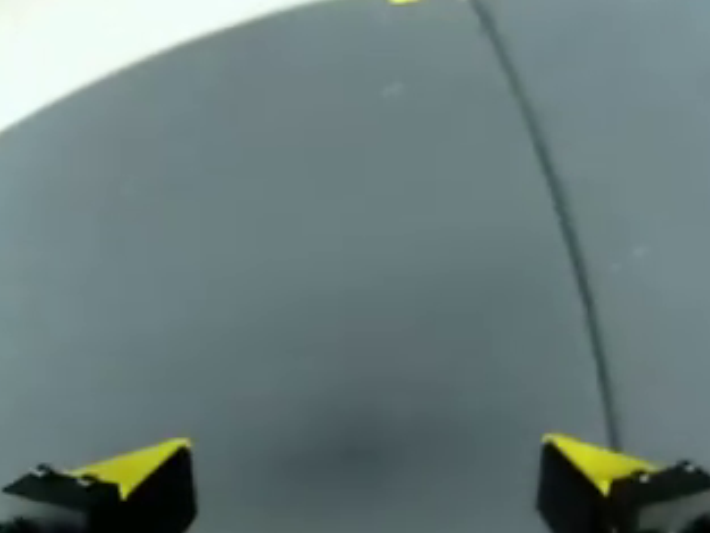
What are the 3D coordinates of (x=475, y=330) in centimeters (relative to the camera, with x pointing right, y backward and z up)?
(5.4, -21.3, -2.9)

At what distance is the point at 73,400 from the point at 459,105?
27.2 centimetres

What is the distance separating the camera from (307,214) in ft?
0.785

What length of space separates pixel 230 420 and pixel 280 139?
0.148m

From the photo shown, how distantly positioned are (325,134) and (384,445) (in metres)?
0.158

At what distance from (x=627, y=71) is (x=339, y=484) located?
0.269 metres

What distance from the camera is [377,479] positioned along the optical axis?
0.204m

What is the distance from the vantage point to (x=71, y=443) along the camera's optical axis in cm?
23.3

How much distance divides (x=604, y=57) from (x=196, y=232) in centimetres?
25.1

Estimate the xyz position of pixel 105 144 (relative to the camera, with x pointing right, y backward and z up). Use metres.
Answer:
(-0.161, -0.275, 0.079)

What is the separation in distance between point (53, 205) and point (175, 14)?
1.311 m

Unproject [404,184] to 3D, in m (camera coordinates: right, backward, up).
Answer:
(0.024, -0.234, 0.040)

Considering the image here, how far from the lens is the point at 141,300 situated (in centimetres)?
24.4

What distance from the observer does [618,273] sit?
0.678ft

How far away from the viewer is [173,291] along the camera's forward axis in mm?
242

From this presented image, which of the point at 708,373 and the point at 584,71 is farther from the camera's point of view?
the point at 584,71

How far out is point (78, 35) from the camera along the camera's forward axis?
1362 millimetres

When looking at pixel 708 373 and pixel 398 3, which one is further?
pixel 398 3

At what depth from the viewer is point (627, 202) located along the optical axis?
21.3 centimetres

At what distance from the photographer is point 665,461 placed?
183 mm

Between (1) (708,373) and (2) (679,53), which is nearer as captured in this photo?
(1) (708,373)
